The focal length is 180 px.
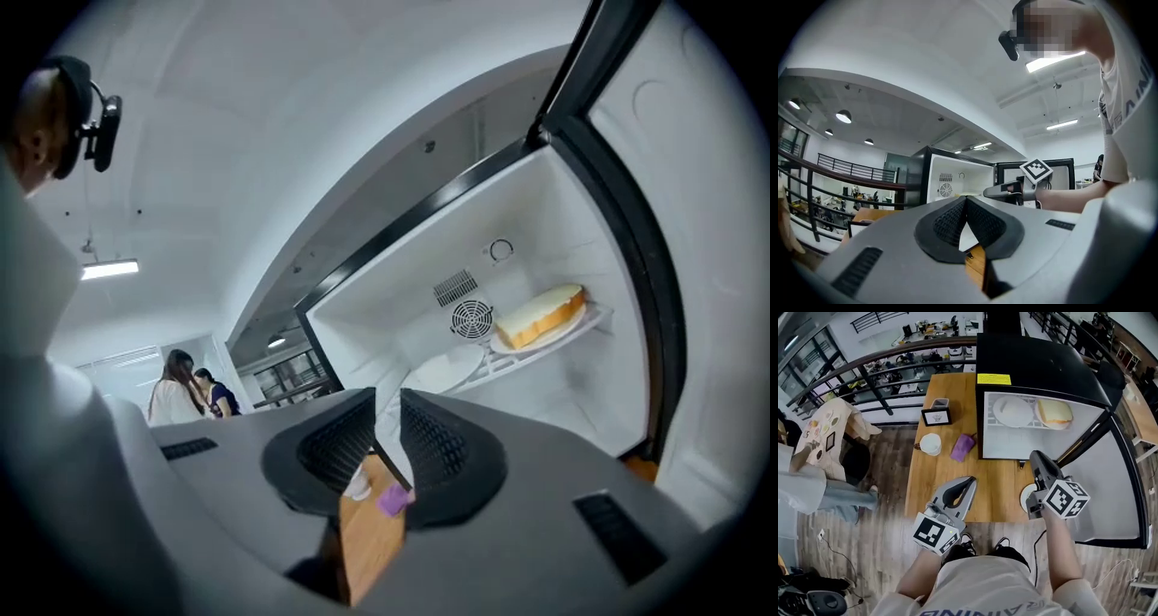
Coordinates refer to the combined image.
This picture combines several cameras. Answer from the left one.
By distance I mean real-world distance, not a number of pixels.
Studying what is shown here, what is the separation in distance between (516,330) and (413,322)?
233mm

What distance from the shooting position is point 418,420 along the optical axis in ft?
0.267

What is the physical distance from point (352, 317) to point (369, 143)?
50.28 inches

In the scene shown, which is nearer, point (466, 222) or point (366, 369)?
point (466, 222)

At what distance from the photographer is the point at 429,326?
1.309ft

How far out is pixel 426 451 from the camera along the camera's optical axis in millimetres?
73

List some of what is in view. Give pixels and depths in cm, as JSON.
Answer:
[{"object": "bread", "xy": [542, 316], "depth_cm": 19.0}, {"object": "empty plate", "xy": [446, 369], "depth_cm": 27.4}]

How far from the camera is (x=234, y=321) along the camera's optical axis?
7.234ft

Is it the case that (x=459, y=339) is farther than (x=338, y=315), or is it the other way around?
(x=459, y=339)

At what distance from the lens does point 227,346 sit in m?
2.635

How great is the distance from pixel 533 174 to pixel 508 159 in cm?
3.6

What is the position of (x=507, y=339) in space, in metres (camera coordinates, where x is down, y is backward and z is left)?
(0.052, -0.223, -0.169)

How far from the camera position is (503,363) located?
0.677ft

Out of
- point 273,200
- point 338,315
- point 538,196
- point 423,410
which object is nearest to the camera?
point 423,410

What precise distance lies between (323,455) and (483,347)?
30.4 centimetres

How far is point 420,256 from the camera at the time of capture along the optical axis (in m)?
0.256

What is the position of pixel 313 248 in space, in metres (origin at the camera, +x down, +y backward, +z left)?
(-1.008, -3.191, 1.349)

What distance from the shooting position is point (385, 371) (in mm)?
334
